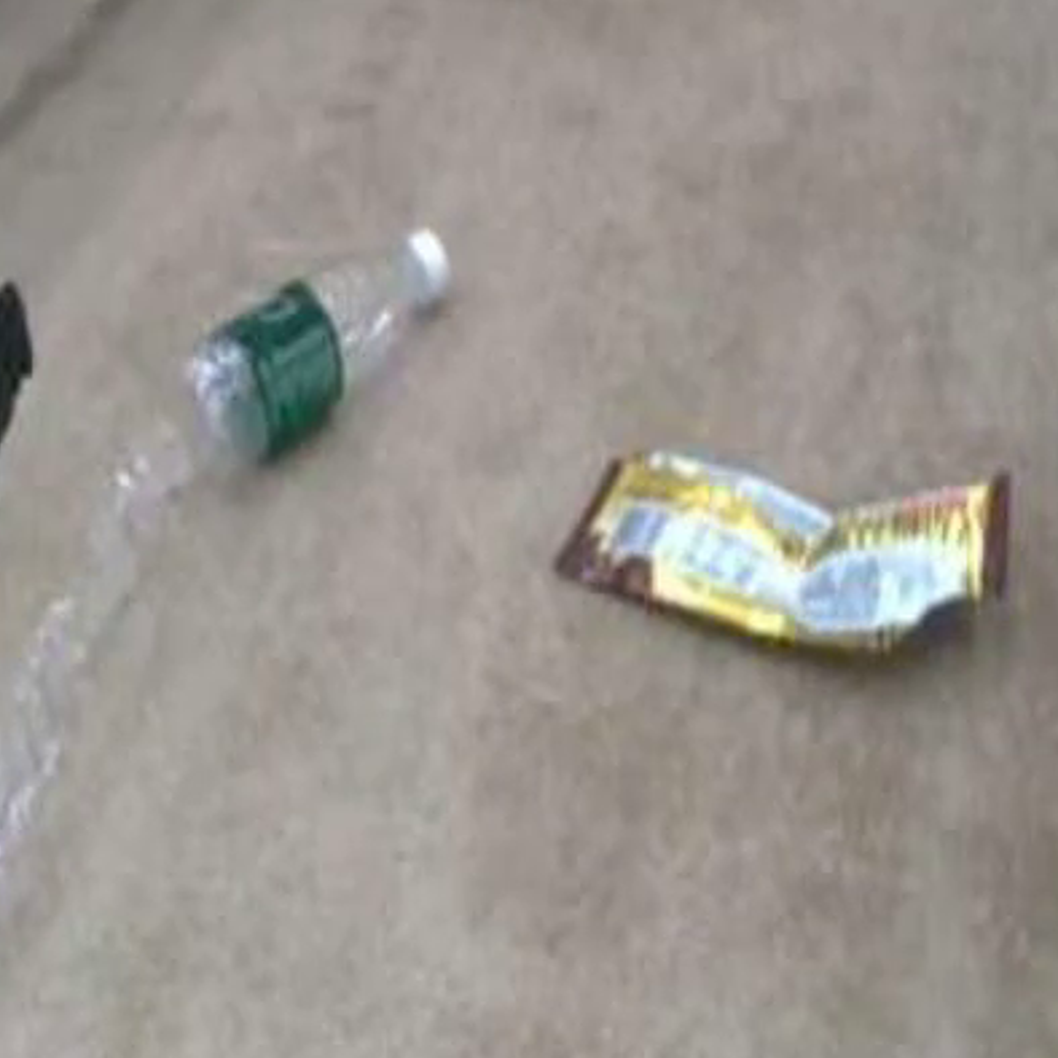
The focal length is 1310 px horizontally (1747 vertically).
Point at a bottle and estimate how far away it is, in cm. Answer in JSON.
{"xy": [267, 379], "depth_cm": 72.7}
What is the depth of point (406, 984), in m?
0.52
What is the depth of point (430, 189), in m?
0.93
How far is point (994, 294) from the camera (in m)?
0.73
